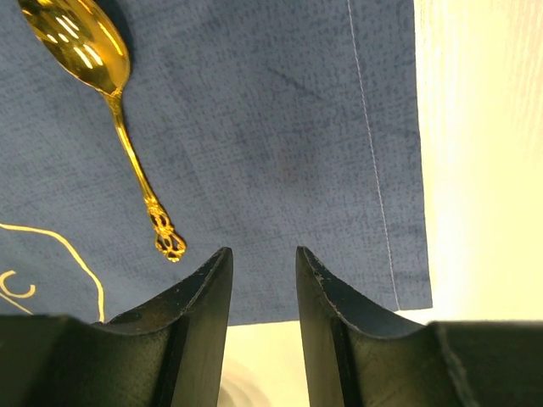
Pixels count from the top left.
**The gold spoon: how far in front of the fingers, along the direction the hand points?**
4.7 cm

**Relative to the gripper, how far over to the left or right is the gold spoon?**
6.9 cm left

